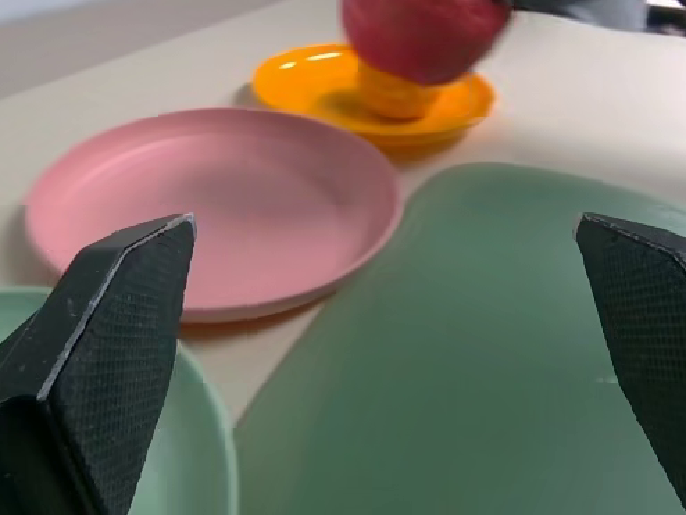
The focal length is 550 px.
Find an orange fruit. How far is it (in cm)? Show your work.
Position in the image: (395, 97)
Opposite edges: (356, 84), (429, 107)
Size in the image = √((429 - 356)² + (107 - 84)²) = 77 px
Real size ≈ 5.9 cm
Depth = focal length × real size / size in the image = 550 × 5.9 / 77 = 42.1 cm
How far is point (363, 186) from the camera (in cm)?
32.7
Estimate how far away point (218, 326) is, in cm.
23.6
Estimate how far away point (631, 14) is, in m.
0.861
